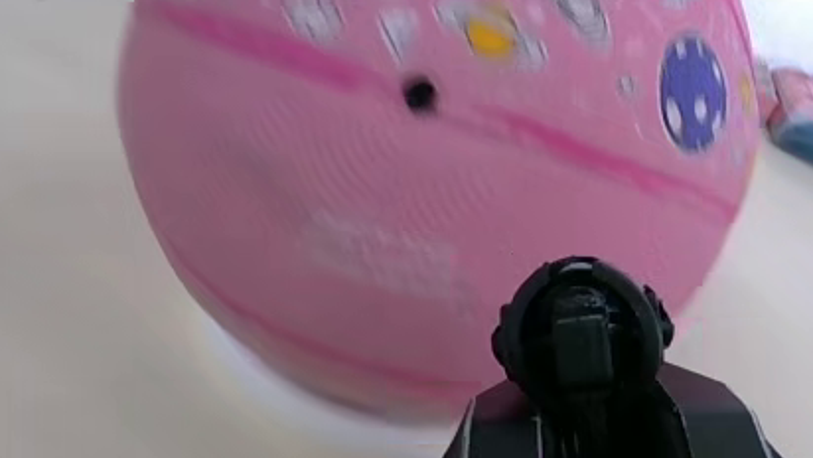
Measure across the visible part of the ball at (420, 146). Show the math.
True size ≈ 16.2 cm
Opposite edges: (125, 146), (756, 146)
Size in pixels = 756 - 125 = 631 px
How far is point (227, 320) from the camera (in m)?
0.192
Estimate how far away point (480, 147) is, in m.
0.160
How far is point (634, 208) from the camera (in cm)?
18.0
